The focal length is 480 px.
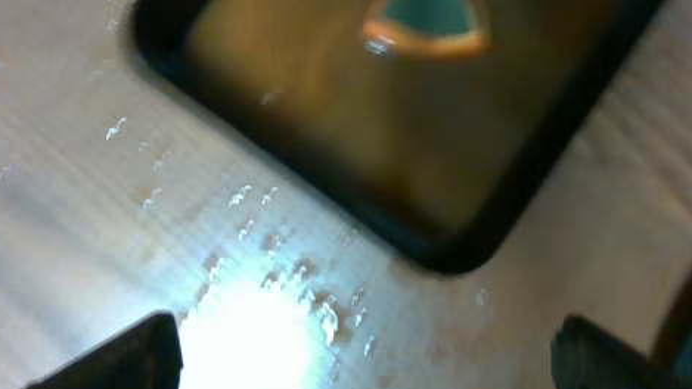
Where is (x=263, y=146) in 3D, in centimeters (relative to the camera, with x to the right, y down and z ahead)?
(-4.1, -2.4, 24.2)

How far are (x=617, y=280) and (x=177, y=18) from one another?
25.0cm

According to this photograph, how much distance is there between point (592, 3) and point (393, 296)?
0.18 meters

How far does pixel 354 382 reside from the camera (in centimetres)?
24.3

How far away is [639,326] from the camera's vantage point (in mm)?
232

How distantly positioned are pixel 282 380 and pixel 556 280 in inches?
5.72

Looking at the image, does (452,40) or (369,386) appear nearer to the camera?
(452,40)

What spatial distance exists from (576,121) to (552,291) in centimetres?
8.5

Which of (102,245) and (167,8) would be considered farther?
(102,245)

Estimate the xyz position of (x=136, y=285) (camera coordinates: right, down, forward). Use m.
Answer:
(-0.105, 0.046, 0.249)

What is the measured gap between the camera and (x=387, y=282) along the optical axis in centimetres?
24.1

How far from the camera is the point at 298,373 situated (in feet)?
0.80

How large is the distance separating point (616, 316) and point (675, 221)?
0.06m

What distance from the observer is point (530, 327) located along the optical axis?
236 millimetres

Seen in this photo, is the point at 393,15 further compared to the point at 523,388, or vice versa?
the point at 523,388

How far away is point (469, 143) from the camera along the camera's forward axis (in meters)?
0.23

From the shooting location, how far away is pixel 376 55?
235 millimetres

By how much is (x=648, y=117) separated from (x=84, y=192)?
11.31 inches

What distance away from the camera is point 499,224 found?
23.6 cm

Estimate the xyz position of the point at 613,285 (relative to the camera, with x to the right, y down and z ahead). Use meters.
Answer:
(0.132, 0.045, 0.233)

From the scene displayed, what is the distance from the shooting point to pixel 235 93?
24.1cm
